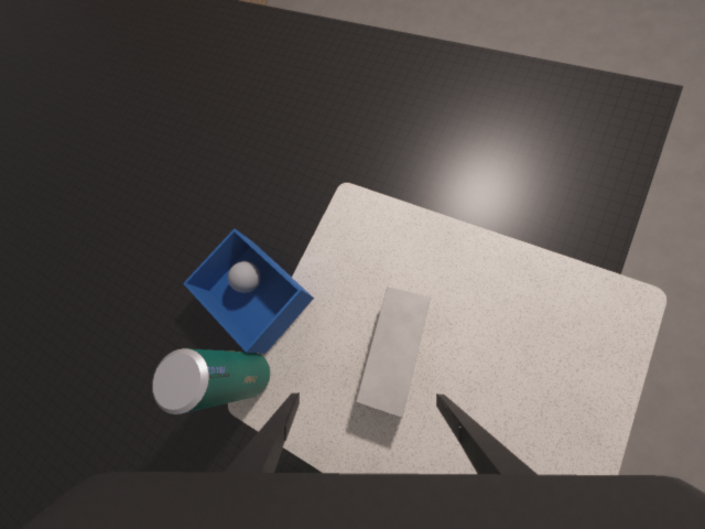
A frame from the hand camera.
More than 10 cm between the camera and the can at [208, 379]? Yes
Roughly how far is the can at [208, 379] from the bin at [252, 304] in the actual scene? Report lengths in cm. 15.5 cm
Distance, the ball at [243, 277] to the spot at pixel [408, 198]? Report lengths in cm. 23.2 cm
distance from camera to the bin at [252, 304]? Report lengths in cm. 42.5 cm
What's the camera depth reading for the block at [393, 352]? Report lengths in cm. 34.2 cm
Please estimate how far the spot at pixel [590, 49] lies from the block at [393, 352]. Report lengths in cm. 144.6 cm
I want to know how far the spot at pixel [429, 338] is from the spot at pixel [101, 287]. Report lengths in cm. 47.4 cm
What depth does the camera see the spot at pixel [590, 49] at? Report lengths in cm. 117.0 cm
